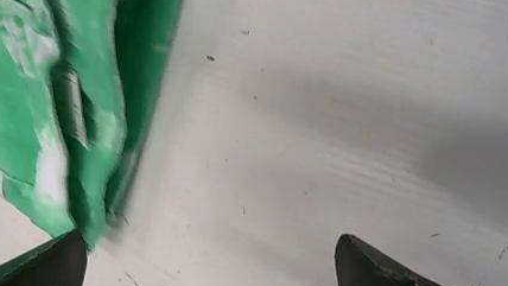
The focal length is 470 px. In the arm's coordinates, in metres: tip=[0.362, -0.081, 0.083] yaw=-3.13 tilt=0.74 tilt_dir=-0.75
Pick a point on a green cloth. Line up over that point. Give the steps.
Green cloth: pixel (13, 38)
Spot straight below the gripper: (305, 179)
Error right in the picture ≈ -0.151 m
Error up in the picture ≈ 0.054 m
Picture right, in the arm's axes = (cos(yaw), sin(yaw)) = (cos(-3.13), sin(-3.13)) = (-1.000, -0.012)
Picture up, in the arm's axes = (-sin(yaw), cos(yaw)) = (0.012, -1.000)
Move = error right × picture right + error up × picture up = -0.151 × (-1.000, -0.012) + 0.054 × (0.012, -1.000) = (0.152, -0.052) m
Goal = tip + move = (0.362, -0.081) + (0.152, -0.052) = (0.514, -0.133) m
Distance to move = √(0.152² + (-0.052)²) = 0.161 m
Lined up to begin with (within 0.02 m)? 0.161 ≥ 0.02, so no
